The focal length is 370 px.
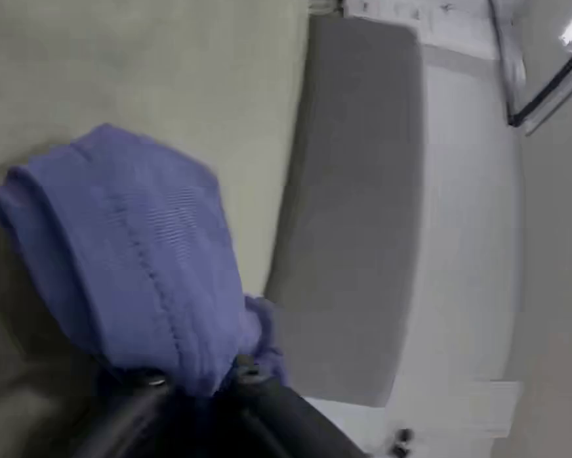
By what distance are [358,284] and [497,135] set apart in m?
7.754

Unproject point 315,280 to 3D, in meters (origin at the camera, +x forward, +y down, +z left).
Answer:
(1.203, 0.166, -0.098)

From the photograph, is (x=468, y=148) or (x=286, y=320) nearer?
(x=286, y=320)

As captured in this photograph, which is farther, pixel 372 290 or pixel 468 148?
pixel 468 148

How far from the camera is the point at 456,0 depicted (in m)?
7.004

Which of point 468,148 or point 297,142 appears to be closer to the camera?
point 297,142

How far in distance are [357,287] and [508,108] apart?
5.412 meters

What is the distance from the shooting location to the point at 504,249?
691.1 cm

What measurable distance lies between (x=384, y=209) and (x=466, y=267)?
6496mm

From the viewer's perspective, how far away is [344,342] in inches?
45.88

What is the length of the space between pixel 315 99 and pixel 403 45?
1.614 feet

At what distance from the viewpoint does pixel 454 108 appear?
288.32 inches

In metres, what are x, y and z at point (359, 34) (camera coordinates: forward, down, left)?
(1.428, -0.796, -0.345)

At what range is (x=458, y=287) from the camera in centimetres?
680.3

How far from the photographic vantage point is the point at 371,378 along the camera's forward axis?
114.5 cm

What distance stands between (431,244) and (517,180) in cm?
250.1

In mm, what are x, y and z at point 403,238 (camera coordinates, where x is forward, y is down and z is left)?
(1244, 36, -398)

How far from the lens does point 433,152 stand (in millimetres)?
7151

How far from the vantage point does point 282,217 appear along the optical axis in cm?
124.2

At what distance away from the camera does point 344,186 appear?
4.159 ft

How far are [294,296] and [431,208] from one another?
645.2 centimetres
